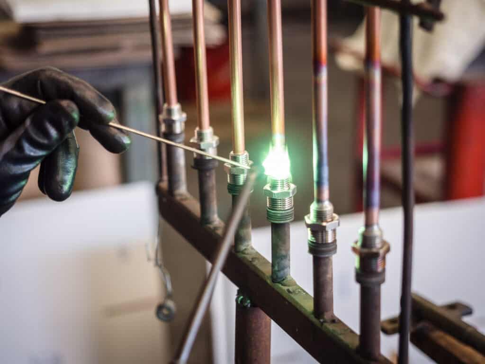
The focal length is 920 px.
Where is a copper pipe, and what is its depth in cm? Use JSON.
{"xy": [372, 120], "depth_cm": 55.5}
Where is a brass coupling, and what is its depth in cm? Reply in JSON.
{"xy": [370, 256], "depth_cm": 58.4}
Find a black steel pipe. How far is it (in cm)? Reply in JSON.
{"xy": [370, 322], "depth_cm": 59.3}
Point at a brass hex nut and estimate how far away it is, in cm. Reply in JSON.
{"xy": [371, 250], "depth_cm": 58.4}
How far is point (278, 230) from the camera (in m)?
0.670
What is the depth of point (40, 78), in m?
0.697
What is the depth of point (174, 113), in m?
0.784
